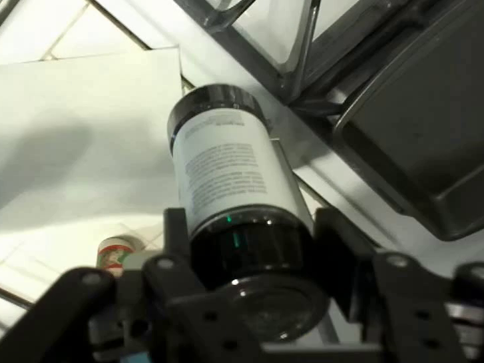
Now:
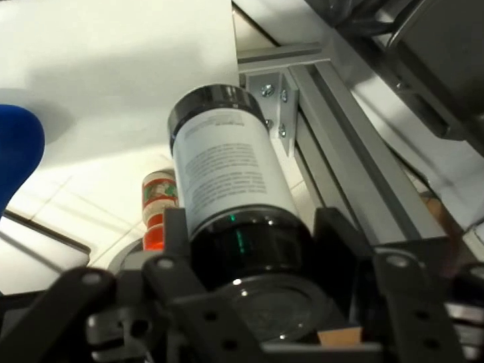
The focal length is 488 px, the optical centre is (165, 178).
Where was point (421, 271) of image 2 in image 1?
on the gripper
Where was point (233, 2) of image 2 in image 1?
[184, 80]
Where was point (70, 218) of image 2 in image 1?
[24, 279]
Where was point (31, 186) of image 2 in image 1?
out of view
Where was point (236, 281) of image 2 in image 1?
moved
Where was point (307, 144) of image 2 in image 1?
hidden
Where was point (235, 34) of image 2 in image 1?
hidden
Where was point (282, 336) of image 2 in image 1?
moved
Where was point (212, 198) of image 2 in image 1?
moved
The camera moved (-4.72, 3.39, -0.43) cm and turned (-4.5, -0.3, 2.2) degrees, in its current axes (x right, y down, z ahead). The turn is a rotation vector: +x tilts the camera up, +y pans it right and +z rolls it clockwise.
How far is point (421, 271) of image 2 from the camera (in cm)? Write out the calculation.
Same point in image 1: it moves with the camera, so can't triangulate
Estimated depth ≈ 12.2 cm
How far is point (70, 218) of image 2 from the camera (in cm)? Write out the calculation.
Same point in image 1: (24, 279)
Lens distortion: small
Corrected for the turn = (24, 279) rotated by (4.5, 0.3, -2.2) degrees = (32, 245)
Parallax in x = 32 - 70 = -38 px
Pixels from centre = 32 - 165 = -133 px
Depth = (focal length · move right - pixels from centre · move ahead) / parallax = (488 · (-4.72) - (-133) · (-0.43)) / (-38) = (-2303.36 - 57.19) / (-38) = -2360.55 / (-38) = 62.1 cm
